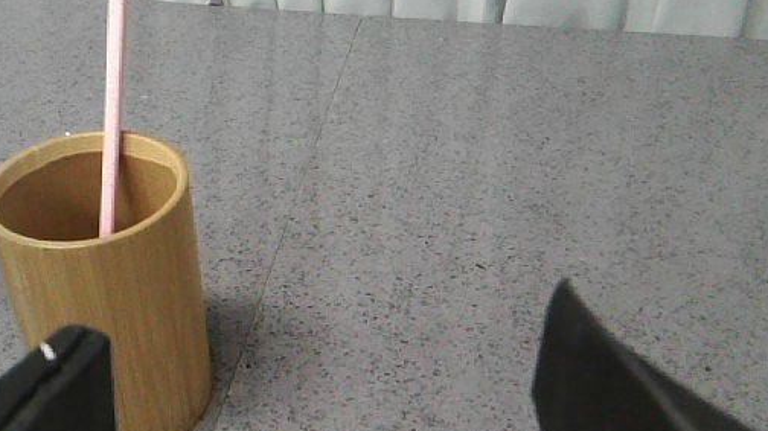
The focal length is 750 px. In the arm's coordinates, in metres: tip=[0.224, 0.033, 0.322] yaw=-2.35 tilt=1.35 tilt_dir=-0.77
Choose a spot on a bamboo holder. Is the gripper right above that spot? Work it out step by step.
Bamboo holder: at (128, 284)
Going straight down, the gripper lands: below the picture
Gap right in the picture ≈ -0.077 m
Gap up in the picture ≈ 0.138 m
Picture right, in the arm's axes = (cos(yaw), sin(yaw)) = (cos(-2.35), sin(-2.35)) = (-0.703, -0.711)
Picture up, in the arm's axes = (-sin(yaw), cos(yaw)) = (0.711, -0.703)
Move = gap right · picture right + gap up · picture up = -0.077 · (-0.703, -0.711) + 0.138 · (0.711, -0.703) = (0.152, -0.042) m
Goal = tip + move = (0.224, 0.033) + (0.152, -0.042) = (0.376, -0.009) m
Length of the move = √(0.152² + (-0.042)²) = 0.158 m
Lined up (within 0.02 m)? 0.158 ≥ 0.02, so no
